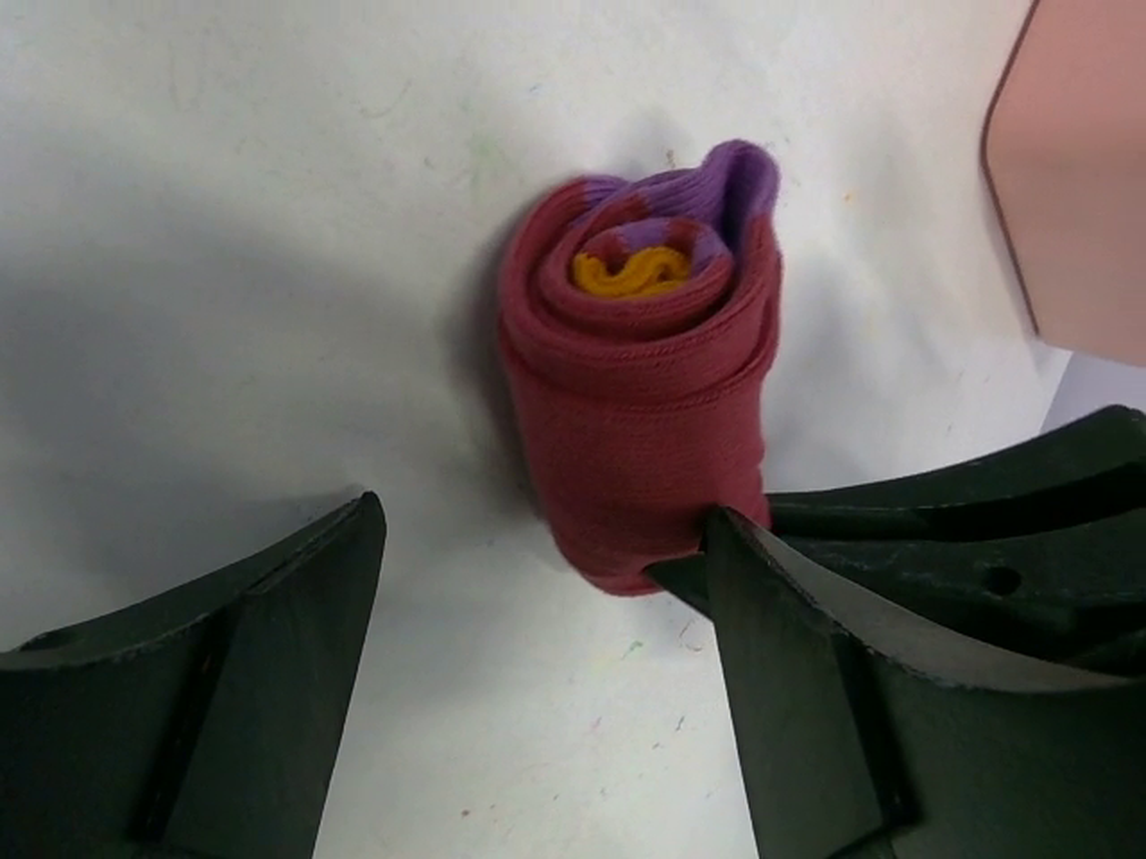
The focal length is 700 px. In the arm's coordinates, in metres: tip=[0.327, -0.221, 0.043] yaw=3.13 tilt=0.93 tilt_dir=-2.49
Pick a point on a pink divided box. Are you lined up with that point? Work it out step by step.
Pink divided box: pixel (1064, 135)
Going straight down, the gripper lands at: (453, 474)
Offset right in the picture: about 0.304 m
Offset up in the picture: about 0.086 m
Picture right, in the arm's axes = (cos(yaw), sin(yaw)) = (cos(3.13), sin(3.13)) = (-1.000, 0.012)
Picture up, in the arm's axes = (-sin(yaw), cos(yaw)) = (-0.012, -1.000)
Move = offset right * picture right + offset up * picture up = 0.304 * (-1.000, 0.012) + 0.086 * (-0.012, -1.000) = (-0.305, -0.082) m
Target = tip + move = (0.327, -0.221) + (-0.305, -0.082) = (0.022, -0.303) m
Length of the move = sqrt((-0.305)^2 + (-0.082)^2) = 0.316 m
Lined up (within 0.02 m)? 0.316 >= 0.02, so no
